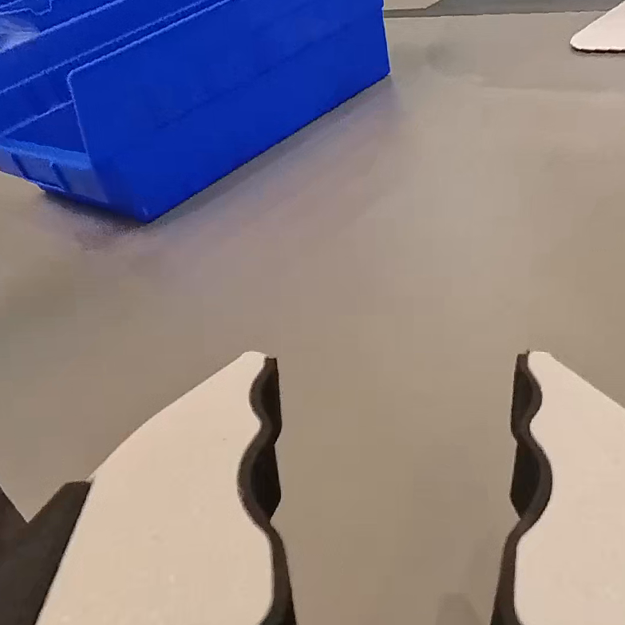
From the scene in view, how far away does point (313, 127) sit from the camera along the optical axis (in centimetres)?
54.9

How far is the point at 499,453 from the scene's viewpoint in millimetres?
211

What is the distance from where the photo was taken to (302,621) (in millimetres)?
184

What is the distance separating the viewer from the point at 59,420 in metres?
0.32

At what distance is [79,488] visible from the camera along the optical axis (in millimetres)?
92

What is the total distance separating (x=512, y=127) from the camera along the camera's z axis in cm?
43.1

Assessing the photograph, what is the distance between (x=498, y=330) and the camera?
265mm

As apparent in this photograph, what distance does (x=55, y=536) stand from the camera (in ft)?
0.27
